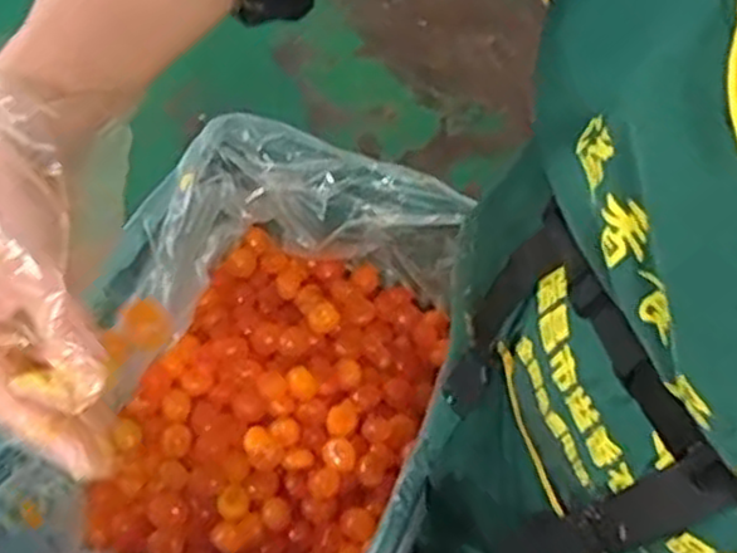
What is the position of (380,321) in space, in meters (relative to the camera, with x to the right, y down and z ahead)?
(0.012, 0.045, 0.881)

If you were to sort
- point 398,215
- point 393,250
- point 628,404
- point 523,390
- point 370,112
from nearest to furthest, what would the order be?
point 628,404
point 523,390
point 398,215
point 393,250
point 370,112

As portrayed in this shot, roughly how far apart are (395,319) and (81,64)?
1.800 feet

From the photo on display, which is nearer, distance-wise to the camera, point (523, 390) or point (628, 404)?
point (628, 404)

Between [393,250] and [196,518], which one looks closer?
[196,518]

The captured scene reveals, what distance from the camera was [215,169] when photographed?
31.39 inches

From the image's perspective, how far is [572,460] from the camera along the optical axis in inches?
16.61

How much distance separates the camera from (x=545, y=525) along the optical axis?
0.49m

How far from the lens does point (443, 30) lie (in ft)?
6.15

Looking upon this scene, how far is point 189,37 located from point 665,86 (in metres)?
0.24

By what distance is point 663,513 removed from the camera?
0.37m

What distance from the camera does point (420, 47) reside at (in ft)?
6.13

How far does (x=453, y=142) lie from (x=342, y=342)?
97.8cm

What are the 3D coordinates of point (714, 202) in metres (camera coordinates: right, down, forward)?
(0.089, -0.019, 0.228)

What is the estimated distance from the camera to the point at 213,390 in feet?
2.67

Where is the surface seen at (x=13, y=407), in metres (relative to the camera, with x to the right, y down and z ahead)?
(-0.148, 0.055, 0.360)

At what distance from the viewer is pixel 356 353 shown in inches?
33.67

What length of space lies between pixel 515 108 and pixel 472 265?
133.0 cm

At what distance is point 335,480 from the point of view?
75.6 cm

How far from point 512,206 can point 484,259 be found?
0.108 feet

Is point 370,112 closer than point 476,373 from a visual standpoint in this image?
No

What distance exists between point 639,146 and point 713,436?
0.318 feet

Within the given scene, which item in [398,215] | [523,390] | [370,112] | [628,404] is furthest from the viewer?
[370,112]
